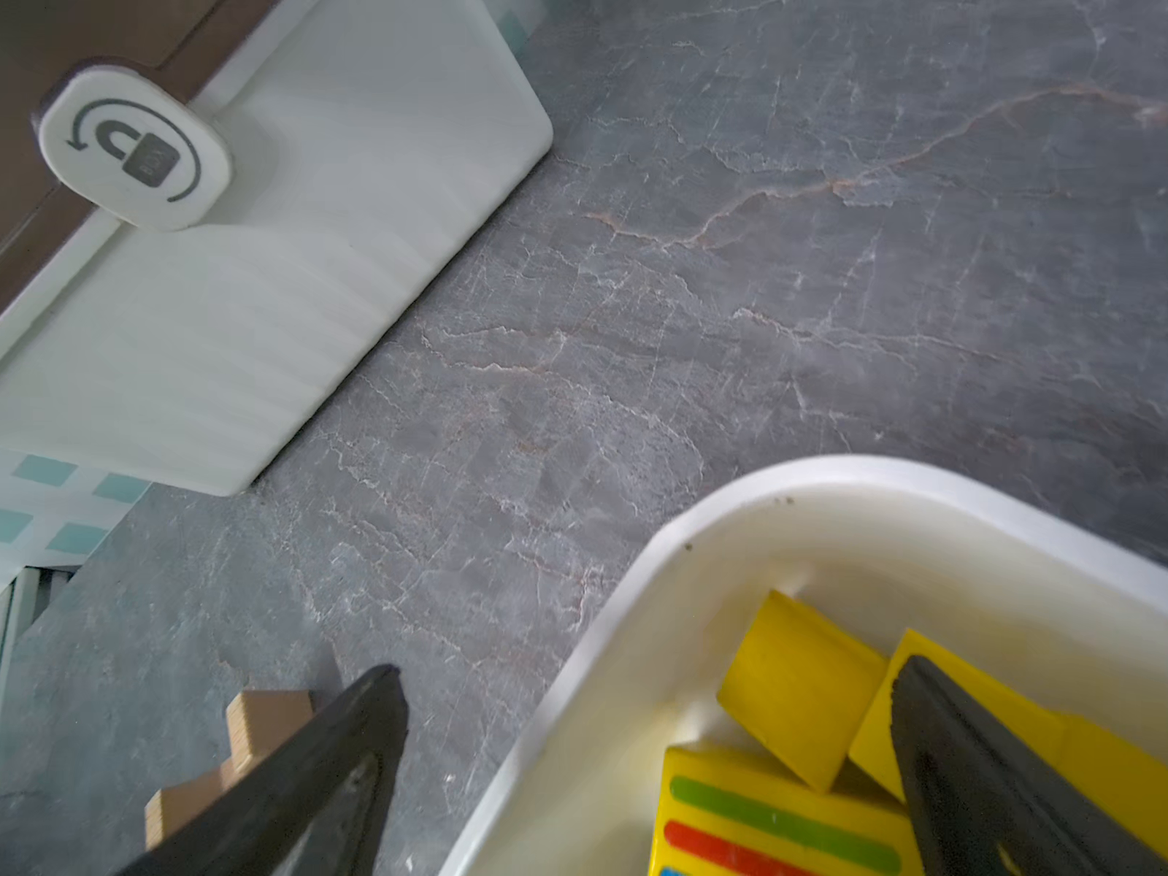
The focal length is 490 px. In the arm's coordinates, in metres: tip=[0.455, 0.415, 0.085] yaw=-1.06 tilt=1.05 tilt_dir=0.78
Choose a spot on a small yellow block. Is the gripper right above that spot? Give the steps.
Small yellow block: pixel (805, 677)
Spot straight below the gripper: (736, 714)
Error right in the image ≈ 0.026 m
Error up in the image ≈ 0.006 m
Image right, in the arm's axes = (cos(yaw), sin(yaw)) = (cos(-1.06), sin(-1.06)) = (0.489, -0.872)
Image up, in the arm's axes = (-sin(yaw), cos(yaw)) = (0.872, 0.489)
Move = error right × image right + error up × image up = 0.026 × (0.489, -0.872) + 0.006 × (0.872, 0.489) = (0.018, -0.020) m
Goal = tip + move = (0.455, 0.415) + (0.018, -0.020) = (0.473, 0.395) m
Length of the move = √(0.018² + (-0.020)²) = 0.027 m
Lined up (within 0.02 m)? 0.027 ≥ 0.02, so no
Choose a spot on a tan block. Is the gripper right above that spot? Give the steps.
Tan block: pixel (265, 716)
Spot straight below the gripper: (736, 714)
Error right in the image ≈ -0.194 m
Error up in the image ≈ -0.001 m
Image right, in the arm's axes = (cos(yaw), sin(yaw)) = (cos(-1.06), sin(-1.06)) = (0.489, -0.872)
Image up, in the arm's axes = (-sin(yaw), cos(yaw)) = (0.872, 0.489)
Move = error right × image right + error up × image up = -0.194 × (0.489, -0.872) + (-0.001) × (0.872, 0.489) = (-0.096, 0.169) m
Goal = tip + move = (0.455, 0.415) + (-0.096, 0.169) = (0.359, 0.584) m
Length of the move = √((-0.096)² + 0.169²) = 0.194 m
Lined up (within 0.02 m)? 0.194 ≥ 0.02, so no
